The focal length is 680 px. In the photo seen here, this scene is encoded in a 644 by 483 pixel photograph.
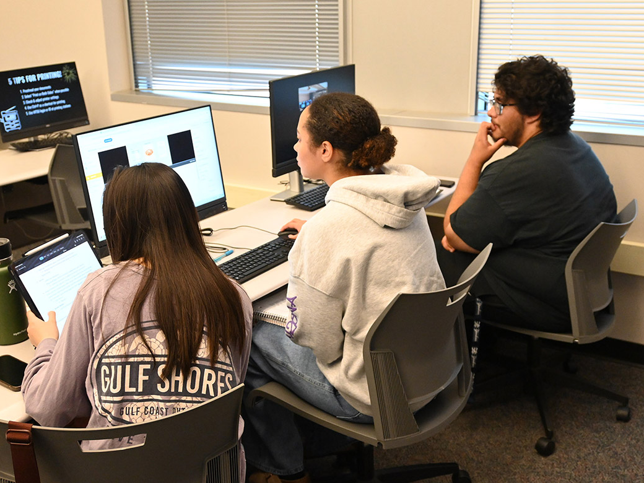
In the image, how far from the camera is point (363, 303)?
5.48ft

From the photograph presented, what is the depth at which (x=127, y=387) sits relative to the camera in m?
1.36

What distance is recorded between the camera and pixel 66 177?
352 cm

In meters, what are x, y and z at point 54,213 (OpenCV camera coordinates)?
(-1.44, -0.15, 3.67)

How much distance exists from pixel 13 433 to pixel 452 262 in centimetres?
170

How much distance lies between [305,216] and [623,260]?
1335 mm

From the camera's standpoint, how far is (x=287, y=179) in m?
3.65

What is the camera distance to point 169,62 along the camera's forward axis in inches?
163

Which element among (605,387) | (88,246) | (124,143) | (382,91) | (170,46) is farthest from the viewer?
(170,46)

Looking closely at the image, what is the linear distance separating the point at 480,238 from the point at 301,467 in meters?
0.97

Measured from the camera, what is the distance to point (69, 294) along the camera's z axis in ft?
5.56

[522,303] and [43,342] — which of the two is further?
[522,303]

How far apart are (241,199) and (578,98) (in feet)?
5.87

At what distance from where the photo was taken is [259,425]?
6.29 feet

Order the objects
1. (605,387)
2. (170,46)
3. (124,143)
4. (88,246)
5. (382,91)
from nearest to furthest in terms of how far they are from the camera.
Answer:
(88,246)
(124,143)
(605,387)
(382,91)
(170,46)

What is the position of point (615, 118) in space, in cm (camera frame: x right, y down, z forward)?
(125, -52, 285)

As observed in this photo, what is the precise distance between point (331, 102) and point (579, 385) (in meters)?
1.56

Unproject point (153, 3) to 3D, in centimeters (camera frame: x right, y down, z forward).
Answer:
(-101, -142, 407)

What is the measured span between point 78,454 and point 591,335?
5.71 ft

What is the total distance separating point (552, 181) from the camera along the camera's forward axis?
224cm

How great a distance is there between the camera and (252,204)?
2837 millimetres

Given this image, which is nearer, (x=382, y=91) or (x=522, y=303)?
(x=522, y=303)

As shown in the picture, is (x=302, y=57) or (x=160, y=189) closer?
(x=160, y=189)
